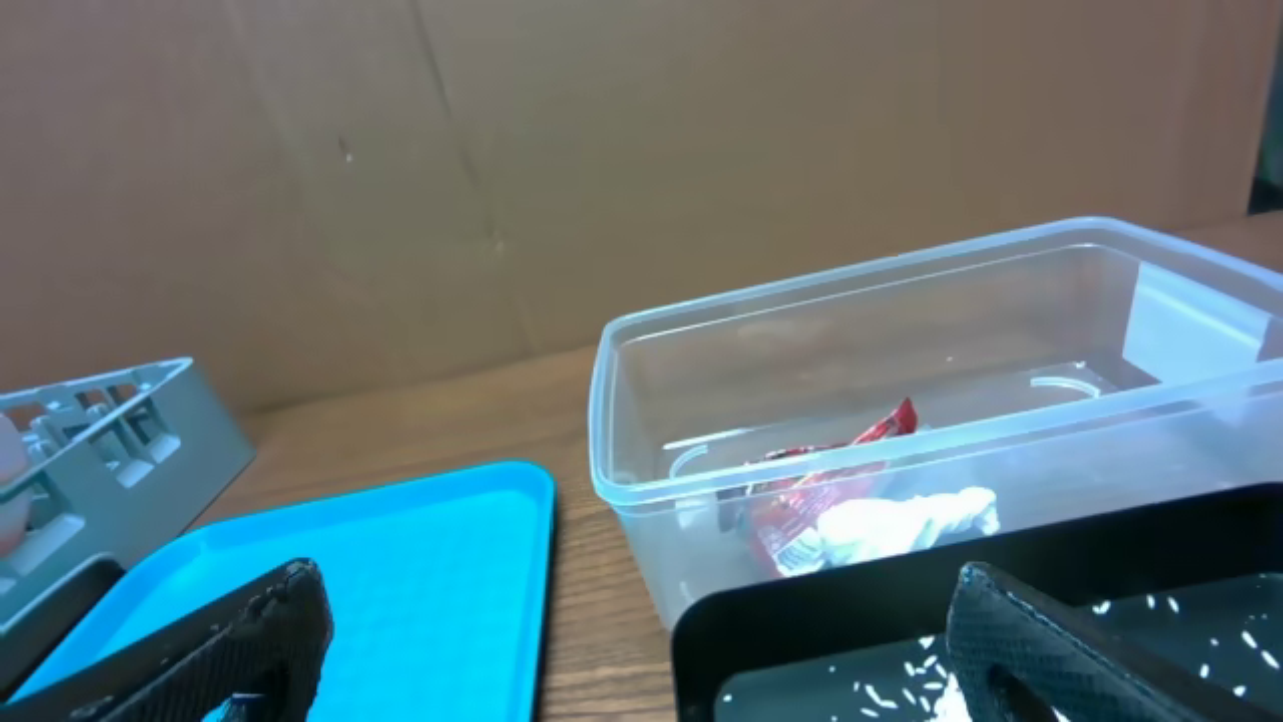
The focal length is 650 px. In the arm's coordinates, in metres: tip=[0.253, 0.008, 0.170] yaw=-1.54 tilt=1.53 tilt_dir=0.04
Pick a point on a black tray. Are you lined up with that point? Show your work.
Black tray: at (826, 630)
Going straight down, the gripper lands: below the image
Offset right in the image ≈ 0.045 m
Offset up in the image ≈ 0.128 m
Image right, in the arm's axes = (cos(yaw), sin(yaw)) = (cos(-1.54), sin(-1.54)) = (0.031, -1.000)
Image up, in the arm's axes = (-sin(yaw), cos(yaw)) = (1.000, 0.031)
Move = offset right · image right + offset up · image up = 0.045 · (0.031, -1.000) + 0.128 · (1.000, 0.031) = (0.129, -0.041) m
Target = tip + move = (0.253, 0.008) + (0.129, -0.041) = (0.382, -0.033) m
Length of the move = √(0.129² + (-0.041)²) = 0.135 m
Lined up (within 0.02 m)? 0.135 ≥ 0.02, so no
